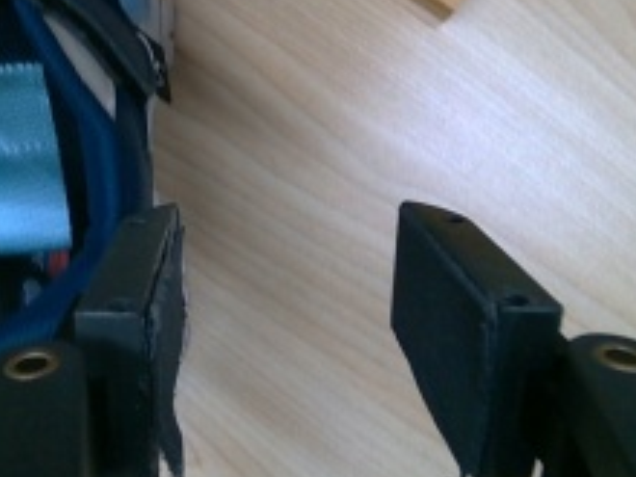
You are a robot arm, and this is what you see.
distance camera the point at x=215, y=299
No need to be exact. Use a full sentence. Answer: From the lens, the point at x=215, y=299 is about 0.22 metres away.
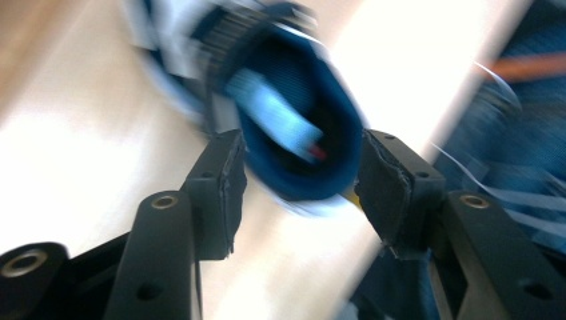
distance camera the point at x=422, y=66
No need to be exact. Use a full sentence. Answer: From the lens, the point at x=422, y=66 is about 0.24 metres away.
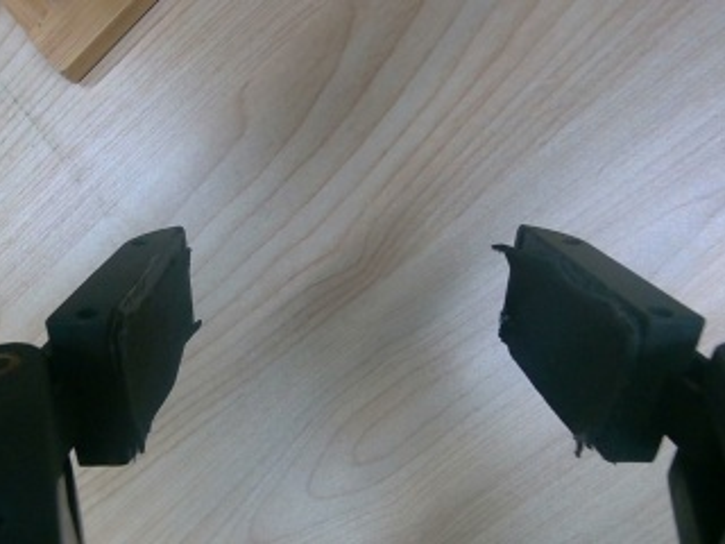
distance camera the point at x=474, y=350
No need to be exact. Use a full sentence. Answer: From the lens, the point at x=474, y=350 is about 0.17 metres away.
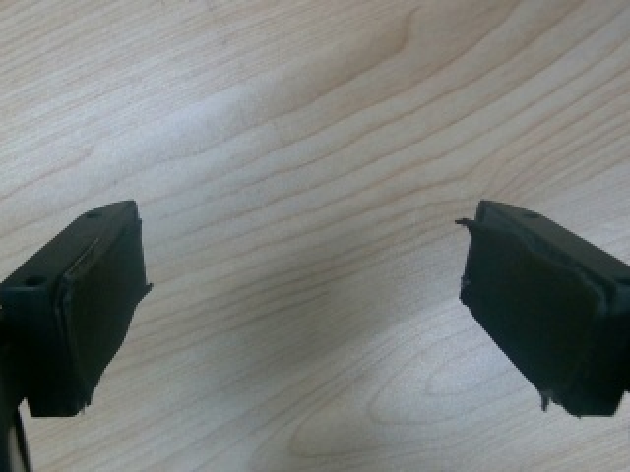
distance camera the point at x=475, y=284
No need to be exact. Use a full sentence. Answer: From the lens, the point at x=475, y=284 is about 0.11 metres away.
